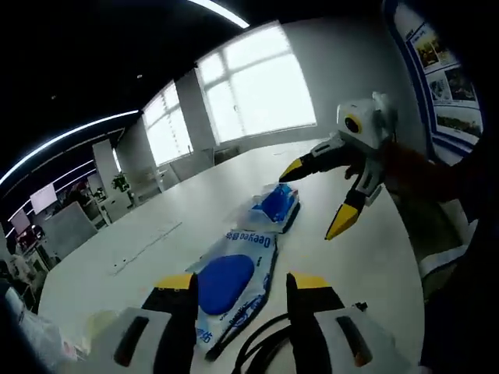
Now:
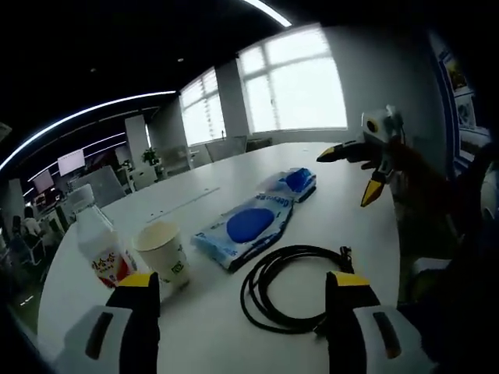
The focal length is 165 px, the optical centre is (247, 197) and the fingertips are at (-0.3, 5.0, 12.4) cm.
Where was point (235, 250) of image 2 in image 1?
[208, 331]
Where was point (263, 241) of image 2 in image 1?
[243, 313]
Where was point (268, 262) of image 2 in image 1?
[250, 357]
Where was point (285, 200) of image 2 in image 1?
[265, 238]
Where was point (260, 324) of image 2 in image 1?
out of view
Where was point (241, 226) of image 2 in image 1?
[213, 288]
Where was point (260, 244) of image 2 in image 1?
[241, 318]
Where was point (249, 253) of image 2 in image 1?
[228, 335]
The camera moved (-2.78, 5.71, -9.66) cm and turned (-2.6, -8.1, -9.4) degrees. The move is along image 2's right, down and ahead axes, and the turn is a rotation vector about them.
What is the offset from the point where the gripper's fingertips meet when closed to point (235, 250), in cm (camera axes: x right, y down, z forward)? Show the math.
Match in image 1: (208, 331)
Lens distortion: too large to triangulate
Estimated depth ≈ 25.6 cm
Right of the camera ≈ -2.0 cm
Down from the camera ≈ 8.6 cm
Offset = (right, down, depth) - fingertips = (-2.0, 8.6, 25.6) - (-0.3, 5.0, 12.4) = (-1.7, 3.6, 13.2) cm
Between the fingers? no
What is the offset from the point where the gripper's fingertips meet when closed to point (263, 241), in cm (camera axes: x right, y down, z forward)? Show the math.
Match in image 1: (243, 313)
Lens distortion: too large to triangulate
Estimated depth ≈ 26.8 cm
Right of the camera ≈ 2.6 cm
Down from the camera ≈ 7.5 cm
Offset = (right, down, depth) - fingertips = (2.6, 7.5, 26.8) - (-0.3, 5.0, 12.4) = (2.9, 2.5, 14.4) cm
Between the fingers? no
